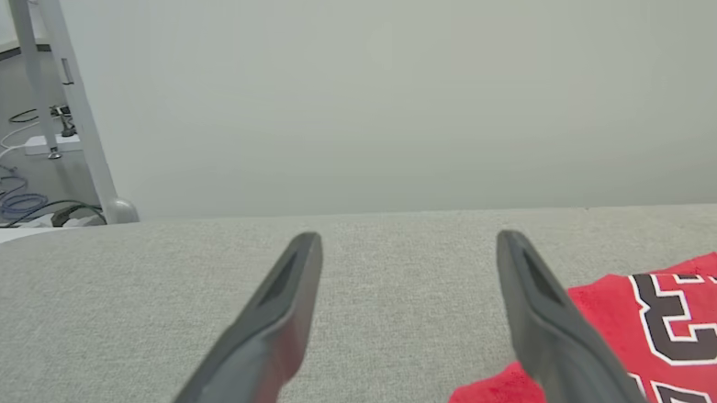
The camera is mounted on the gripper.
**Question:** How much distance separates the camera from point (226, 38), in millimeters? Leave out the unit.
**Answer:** 588

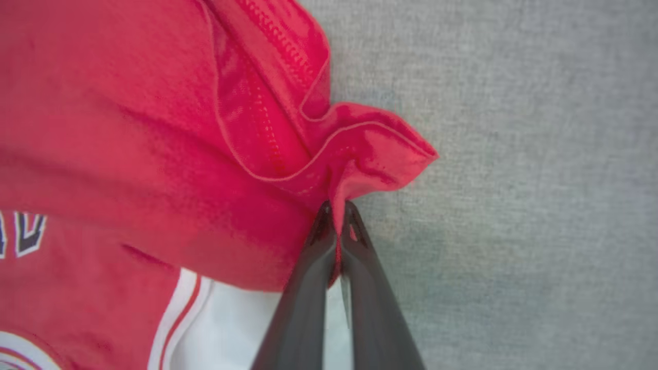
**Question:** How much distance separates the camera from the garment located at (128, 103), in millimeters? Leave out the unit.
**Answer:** 96

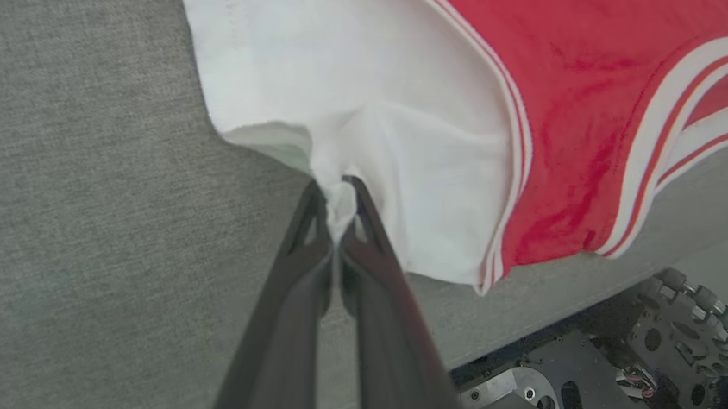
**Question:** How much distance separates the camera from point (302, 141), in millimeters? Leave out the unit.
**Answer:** 136

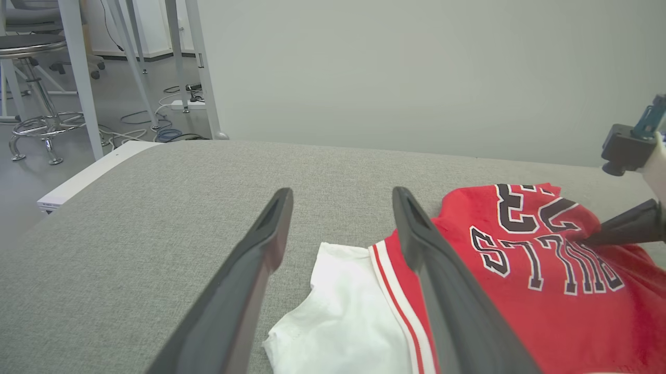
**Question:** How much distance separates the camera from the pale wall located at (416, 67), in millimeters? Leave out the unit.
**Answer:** 588

